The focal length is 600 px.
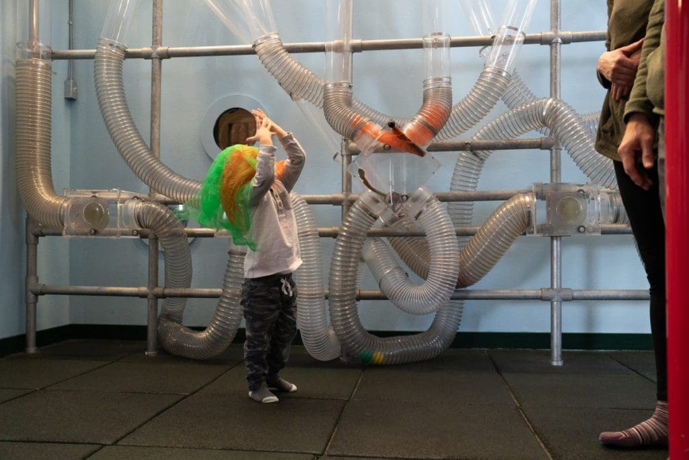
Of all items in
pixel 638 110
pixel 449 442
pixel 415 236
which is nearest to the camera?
pixel 638 110

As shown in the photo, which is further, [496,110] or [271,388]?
[496,110]

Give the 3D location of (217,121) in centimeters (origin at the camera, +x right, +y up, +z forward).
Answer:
(-73, 63, 348)

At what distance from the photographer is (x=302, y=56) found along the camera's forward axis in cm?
340

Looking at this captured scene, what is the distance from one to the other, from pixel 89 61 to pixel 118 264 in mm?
1218

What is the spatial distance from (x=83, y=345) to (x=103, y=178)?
969 millimetres

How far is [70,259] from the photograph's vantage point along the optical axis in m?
3.57

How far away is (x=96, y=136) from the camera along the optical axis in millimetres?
3568

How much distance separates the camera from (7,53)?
3064 millimetres

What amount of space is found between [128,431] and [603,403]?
159 centimetres

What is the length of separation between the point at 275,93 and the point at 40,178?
1317mm

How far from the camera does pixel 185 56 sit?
307 cm

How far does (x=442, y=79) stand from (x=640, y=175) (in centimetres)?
136

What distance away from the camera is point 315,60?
3.40m

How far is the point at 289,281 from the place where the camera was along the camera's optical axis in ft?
7.55

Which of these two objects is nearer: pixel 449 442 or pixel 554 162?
pixel 449 442

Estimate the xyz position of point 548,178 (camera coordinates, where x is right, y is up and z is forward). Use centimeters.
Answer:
(111, 28, 328)

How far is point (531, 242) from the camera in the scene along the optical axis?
3.27 meters

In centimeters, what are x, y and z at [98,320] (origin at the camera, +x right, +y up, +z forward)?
(-145, -53, 356)

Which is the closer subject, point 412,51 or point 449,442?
point 449,442

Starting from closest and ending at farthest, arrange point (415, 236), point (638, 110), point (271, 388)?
point (638, 110) < point (271, 388) < point (415, 236)

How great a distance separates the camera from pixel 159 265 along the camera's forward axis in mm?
3490

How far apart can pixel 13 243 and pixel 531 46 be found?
292 cm
